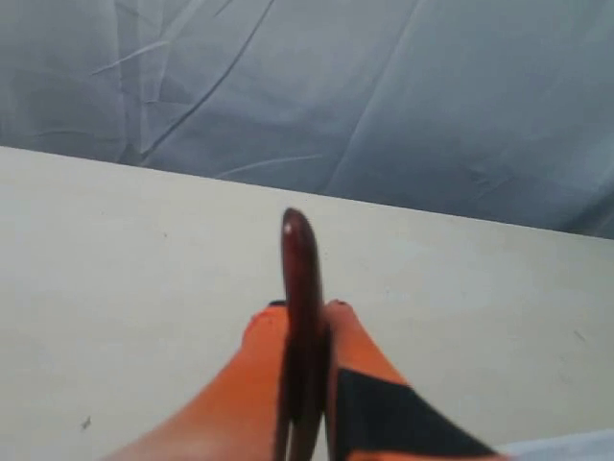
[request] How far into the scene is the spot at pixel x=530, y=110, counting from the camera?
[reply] About 65.4 centimeters from the camera.
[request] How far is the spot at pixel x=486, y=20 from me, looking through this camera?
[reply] 55.0 centimeters, roughly.
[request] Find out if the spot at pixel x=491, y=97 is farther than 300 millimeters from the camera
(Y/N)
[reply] Y
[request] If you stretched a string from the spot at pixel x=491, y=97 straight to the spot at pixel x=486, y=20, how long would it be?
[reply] approx 10.8 centimeters
